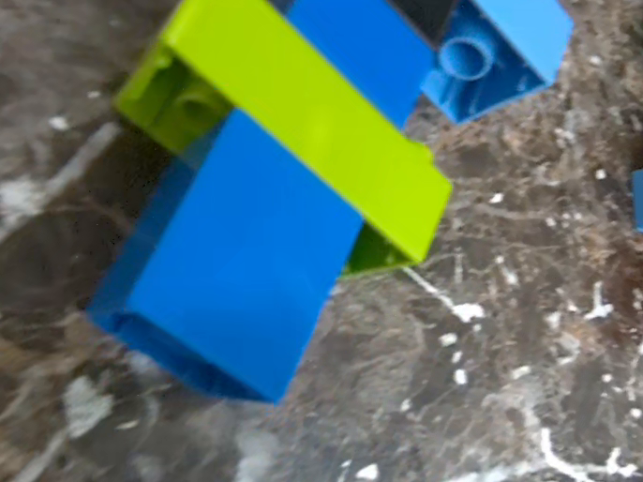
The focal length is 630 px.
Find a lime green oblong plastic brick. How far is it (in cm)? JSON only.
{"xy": [227, 59], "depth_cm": 11.0}
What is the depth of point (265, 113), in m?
0.112
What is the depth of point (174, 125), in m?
0.127
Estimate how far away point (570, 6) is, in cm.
21.0
